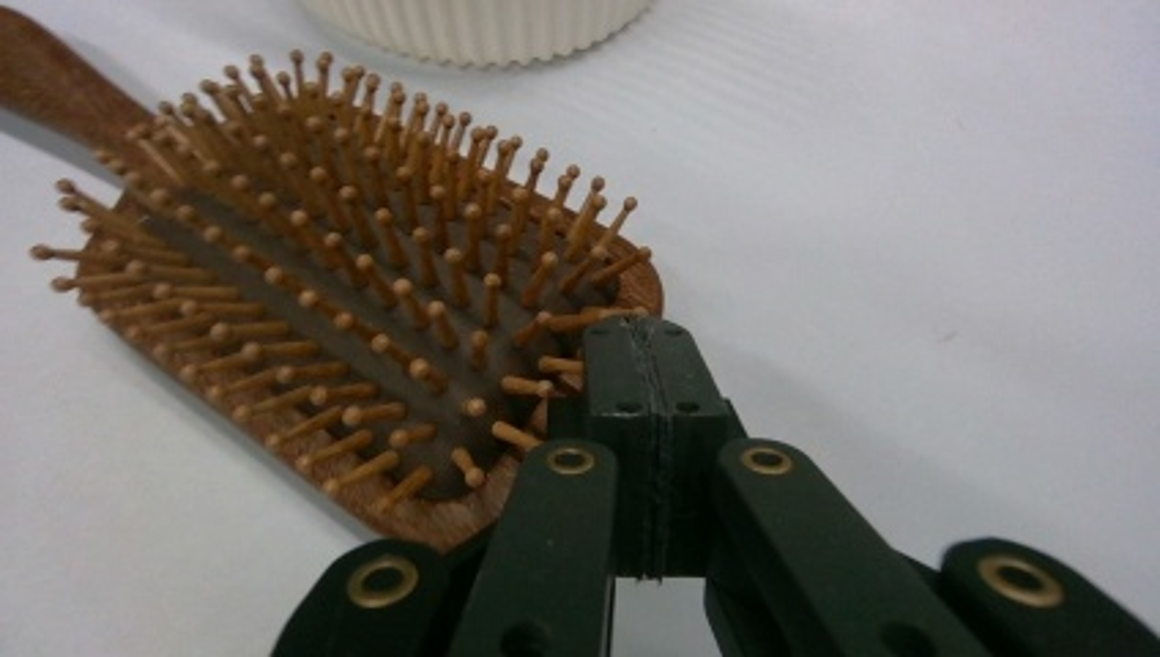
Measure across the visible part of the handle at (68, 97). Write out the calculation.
Actual span ≈ 2.1 cm
Opposite edges: (52, 131), (85, 65)
Apparent span = √((85 − 52)² + (131 − 65)²) = 74 px
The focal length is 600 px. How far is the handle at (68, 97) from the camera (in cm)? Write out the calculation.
Distance from the camera = focal length × actual span / apparent span = 600 × 2.1 / 74 = 17.0 cm
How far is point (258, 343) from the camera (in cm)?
10.4
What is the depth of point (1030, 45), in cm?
20.6
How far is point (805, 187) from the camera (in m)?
0.168
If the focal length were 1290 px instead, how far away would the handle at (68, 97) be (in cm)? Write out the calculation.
Distance from the camera = focal length × actual span / apparent span = 1290 × 2.1 / 74 = 36.6 cm
